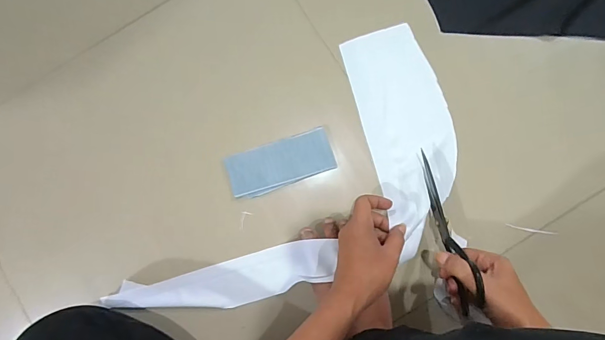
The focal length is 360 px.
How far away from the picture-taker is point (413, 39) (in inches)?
20.99

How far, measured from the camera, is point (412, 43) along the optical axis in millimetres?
532

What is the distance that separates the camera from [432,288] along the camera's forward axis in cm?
51.1

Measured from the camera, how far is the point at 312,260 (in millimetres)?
492

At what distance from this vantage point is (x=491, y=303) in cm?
40.2

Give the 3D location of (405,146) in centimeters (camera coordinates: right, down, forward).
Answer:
(15.3, -3.5, 53.0)

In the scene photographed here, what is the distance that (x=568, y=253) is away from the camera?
687mm

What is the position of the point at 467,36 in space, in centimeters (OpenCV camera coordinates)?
(24.4, -19.7, 52.6)

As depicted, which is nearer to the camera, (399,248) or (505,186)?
(399,248)

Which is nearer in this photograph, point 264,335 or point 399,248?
point 399,248

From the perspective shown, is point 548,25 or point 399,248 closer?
point 399,248

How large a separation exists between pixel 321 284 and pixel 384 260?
0.107 meters

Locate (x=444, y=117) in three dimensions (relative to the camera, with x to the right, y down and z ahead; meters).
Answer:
(0.209, -0.078, 0.524)

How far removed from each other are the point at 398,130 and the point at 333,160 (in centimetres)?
10.8

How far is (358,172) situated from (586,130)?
0.349 m

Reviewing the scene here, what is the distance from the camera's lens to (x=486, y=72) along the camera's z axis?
53.0 centimetres

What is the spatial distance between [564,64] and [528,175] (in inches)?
6.79

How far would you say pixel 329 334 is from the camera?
370 millimetres

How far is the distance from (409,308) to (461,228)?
13.9 cm

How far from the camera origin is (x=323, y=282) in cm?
48.2

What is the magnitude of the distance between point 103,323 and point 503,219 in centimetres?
54.3
